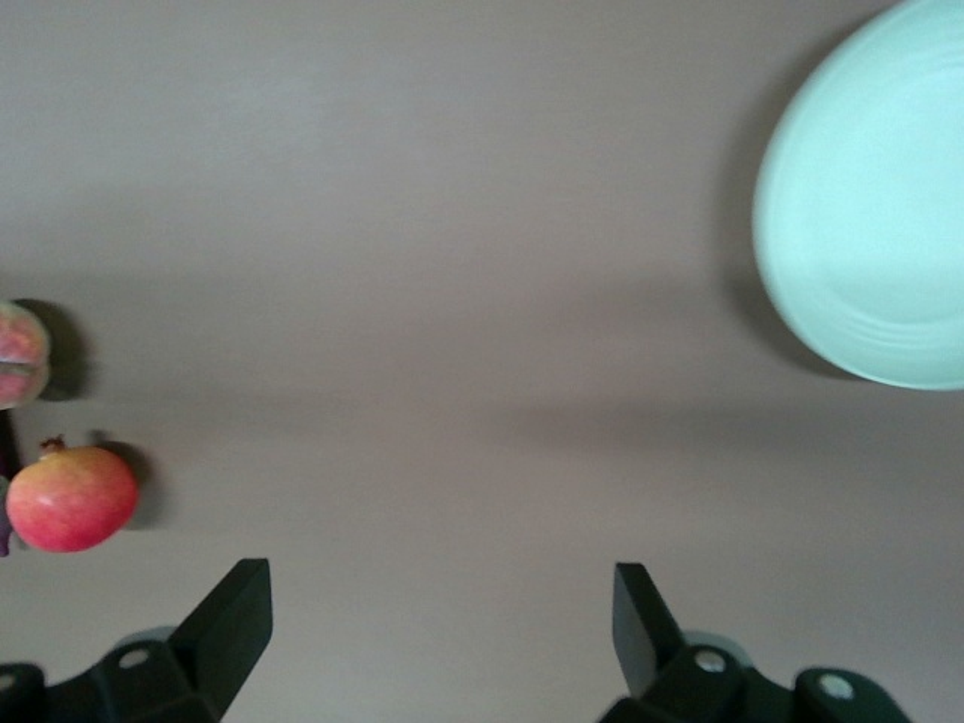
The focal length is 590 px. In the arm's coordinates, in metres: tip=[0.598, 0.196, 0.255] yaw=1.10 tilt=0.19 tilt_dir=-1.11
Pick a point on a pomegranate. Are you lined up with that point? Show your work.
Pomegranate: at (71, 500)
Spot straight below the gripper: (507, 353)
Error right in the picture: about -0.308 m
Error up in the picture: about -0.098 m
Picture right, in the arm's axes = (cos(yaw), sin(yaw)) = (cos(1.10), sin(1.10)) = (0.454, 0.891)
Picture up, in the arm's axes = (-sin(yaw), cos(yaw)) = (-0.891, 0.454)
Move = error right * picture right + error up * picture up = -0.308 * (0.454, 0.891) + (-0.098) * (-0.891, 0.454) = (-0.053, -0.319) m
Goal = tip + move = (0.598, 0.196) + (-0.053, -0.319) = (0.545, -0.123) m
Distance to move = sqrt((-0.053)^2 + (-0.319)^2) = 0.323 m
Lined up (within 0.02 m)? 0.323 >= 0.02, so no
